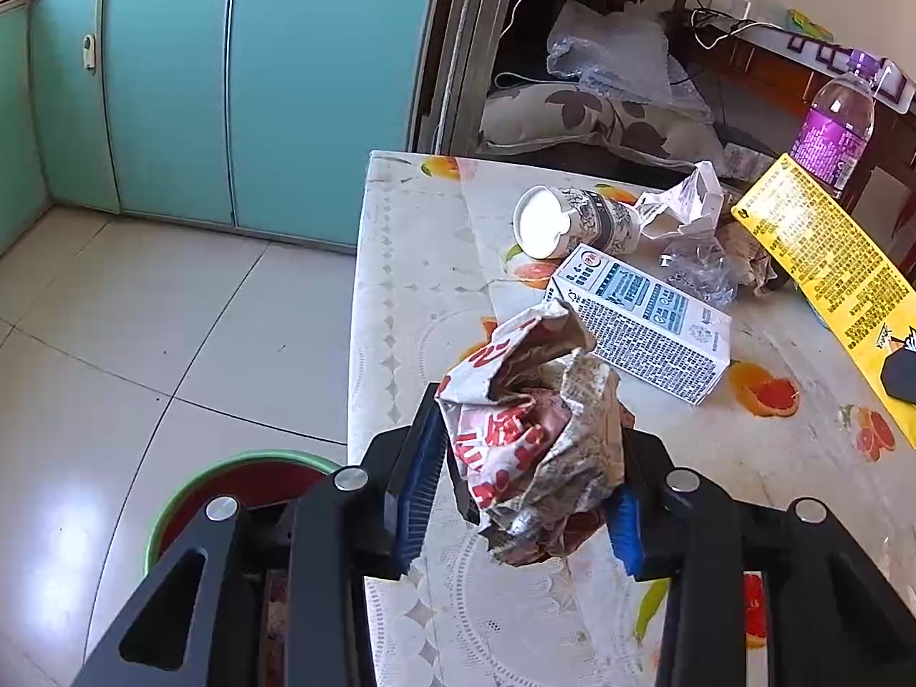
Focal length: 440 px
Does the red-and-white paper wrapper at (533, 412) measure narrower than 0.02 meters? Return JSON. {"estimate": false}
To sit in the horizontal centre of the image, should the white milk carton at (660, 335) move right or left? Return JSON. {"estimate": "left"}
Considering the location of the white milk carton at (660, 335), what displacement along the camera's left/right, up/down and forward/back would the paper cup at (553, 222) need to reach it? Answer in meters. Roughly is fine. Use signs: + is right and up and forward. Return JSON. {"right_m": 0.05, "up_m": -0.07, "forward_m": -0.08}
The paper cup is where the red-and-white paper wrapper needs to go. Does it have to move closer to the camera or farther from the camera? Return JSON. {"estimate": "farther"}
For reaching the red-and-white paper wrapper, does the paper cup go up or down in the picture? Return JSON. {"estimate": "down"}
